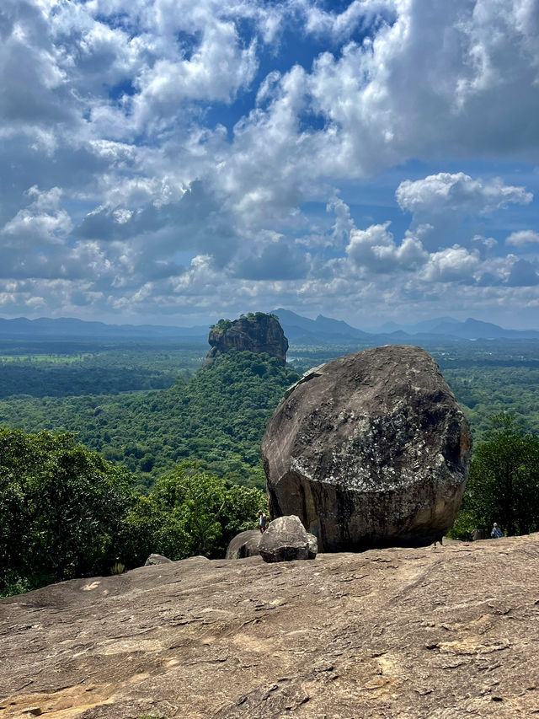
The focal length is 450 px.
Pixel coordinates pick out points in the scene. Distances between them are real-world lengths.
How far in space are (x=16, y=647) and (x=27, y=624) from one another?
1.55m

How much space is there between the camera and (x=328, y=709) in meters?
7.34

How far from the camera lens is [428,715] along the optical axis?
6.92 metres

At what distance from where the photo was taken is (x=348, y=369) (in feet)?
69.2

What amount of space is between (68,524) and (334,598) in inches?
631

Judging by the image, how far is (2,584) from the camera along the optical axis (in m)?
20.2

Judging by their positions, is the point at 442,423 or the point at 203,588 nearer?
the point at 203,588

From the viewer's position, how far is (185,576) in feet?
51.5

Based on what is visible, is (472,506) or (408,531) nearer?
(408,531)

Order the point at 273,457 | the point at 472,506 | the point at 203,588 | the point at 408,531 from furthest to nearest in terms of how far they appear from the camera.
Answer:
the point at 472,506 → the point at 273,457 → the point at 408,531 → the point at 203,588

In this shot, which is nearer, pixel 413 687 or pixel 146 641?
pixel 413 687

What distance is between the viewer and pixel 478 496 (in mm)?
29844

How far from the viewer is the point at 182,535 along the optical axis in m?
28.1

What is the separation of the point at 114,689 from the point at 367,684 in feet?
16.2

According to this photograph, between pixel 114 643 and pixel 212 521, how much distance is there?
22.3 meters

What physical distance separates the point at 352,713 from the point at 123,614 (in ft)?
26.3

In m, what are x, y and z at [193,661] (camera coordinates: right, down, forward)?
(-1.60, 6.34, 9.41)

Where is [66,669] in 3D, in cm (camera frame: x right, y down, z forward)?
(-454, 695, 1003)

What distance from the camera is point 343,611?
10500mm

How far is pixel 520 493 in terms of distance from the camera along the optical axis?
2859 centimetres

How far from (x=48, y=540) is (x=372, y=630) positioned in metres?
17.9

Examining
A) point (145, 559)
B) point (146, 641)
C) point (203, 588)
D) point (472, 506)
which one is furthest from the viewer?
point (472, 506)

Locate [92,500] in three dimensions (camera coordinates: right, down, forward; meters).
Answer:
(-9.16, 7.27, 23.11)
